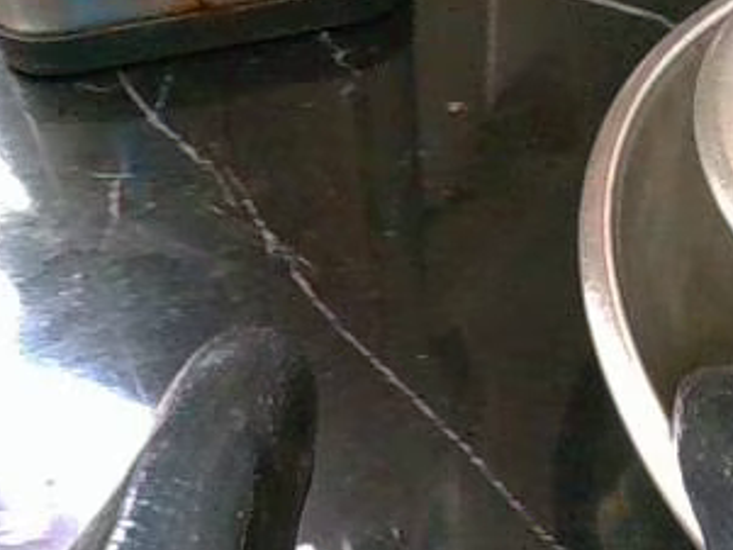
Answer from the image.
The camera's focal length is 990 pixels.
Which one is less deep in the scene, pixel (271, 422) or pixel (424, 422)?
pixel (271, 422)
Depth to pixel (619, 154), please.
14.8 centimetres
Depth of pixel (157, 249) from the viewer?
20.3 centimetres
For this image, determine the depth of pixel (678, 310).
14.6 centimetres
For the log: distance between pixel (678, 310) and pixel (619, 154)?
2.5 centimetres
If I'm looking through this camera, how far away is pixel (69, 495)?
15.5 centimetres
